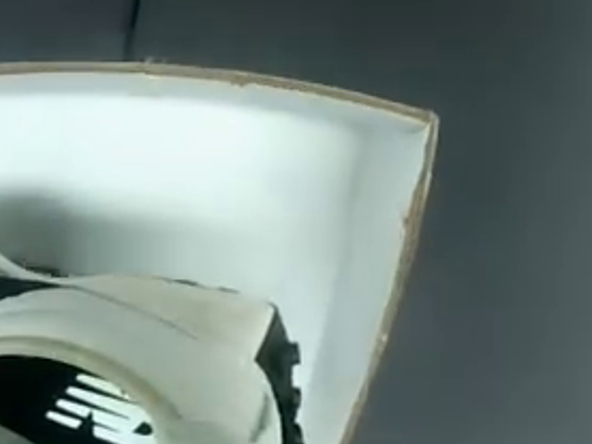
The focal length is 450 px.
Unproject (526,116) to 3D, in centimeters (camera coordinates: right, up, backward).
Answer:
(17.6, 8.8, -30.8)

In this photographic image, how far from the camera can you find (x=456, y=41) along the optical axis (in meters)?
0.29

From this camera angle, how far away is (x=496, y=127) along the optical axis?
308 mm

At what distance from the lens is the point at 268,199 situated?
30.0 cm

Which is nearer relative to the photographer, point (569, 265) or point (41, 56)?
point (41, 56)

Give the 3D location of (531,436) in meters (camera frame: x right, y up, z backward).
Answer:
(0.260, -0.209, -0.394)

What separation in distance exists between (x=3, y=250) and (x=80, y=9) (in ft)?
0.61

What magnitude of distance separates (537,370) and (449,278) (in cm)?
14.9

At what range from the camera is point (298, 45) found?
0.28 meters

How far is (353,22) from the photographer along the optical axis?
0.923 ft

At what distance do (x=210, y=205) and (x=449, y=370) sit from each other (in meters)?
0.24

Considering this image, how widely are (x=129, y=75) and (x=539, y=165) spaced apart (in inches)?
11.61

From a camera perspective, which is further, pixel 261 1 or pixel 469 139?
pixel 469 139

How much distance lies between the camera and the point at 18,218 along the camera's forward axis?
0.930 feet

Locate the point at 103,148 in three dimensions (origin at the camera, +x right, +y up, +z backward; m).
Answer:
(-0.125, 0.054, -0.280)

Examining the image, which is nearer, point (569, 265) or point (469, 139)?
point (469, 139)

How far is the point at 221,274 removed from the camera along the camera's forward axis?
1.017 feet

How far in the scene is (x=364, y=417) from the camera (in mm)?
362

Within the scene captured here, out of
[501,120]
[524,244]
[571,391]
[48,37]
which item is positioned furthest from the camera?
[571,391]

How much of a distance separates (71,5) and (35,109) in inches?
3.07

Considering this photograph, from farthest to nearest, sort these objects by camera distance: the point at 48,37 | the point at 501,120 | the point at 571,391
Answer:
the point at 571,391 → the point at 501,120 → the point at 48,37

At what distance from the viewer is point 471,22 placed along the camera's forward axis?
0.943 ft

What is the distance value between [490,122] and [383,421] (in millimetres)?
263
